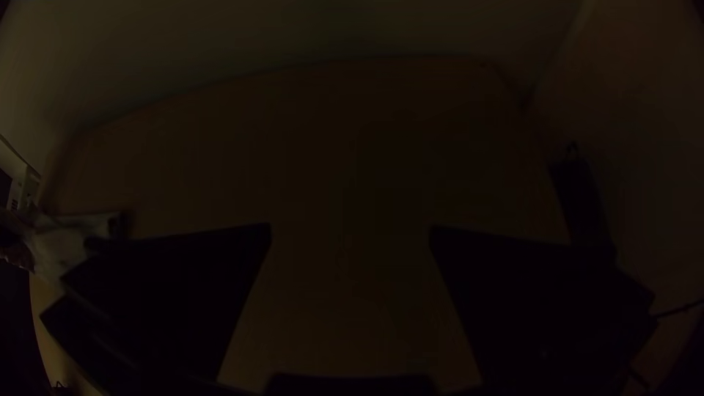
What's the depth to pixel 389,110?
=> roughly 31.6 cm
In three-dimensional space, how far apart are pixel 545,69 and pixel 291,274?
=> roughly 66.2 cm
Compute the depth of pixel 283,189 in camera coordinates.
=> roughly 26.9 cm
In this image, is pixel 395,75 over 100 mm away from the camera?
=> yes
